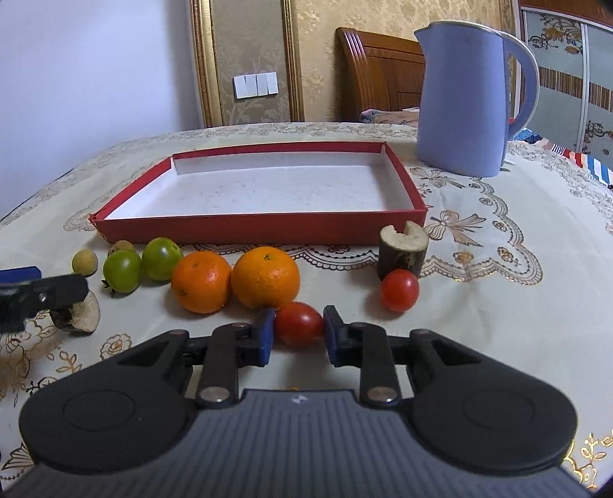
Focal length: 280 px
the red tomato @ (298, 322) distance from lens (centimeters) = 14.5
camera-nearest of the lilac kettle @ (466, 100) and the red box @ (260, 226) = red box
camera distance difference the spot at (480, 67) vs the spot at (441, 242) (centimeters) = 5.0
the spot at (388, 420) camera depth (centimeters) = 4.8
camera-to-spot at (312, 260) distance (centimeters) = 22.1
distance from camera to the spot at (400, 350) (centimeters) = 9.0
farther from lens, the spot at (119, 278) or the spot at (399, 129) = spot at (399, 129)
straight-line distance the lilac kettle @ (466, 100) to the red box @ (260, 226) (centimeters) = 33.2
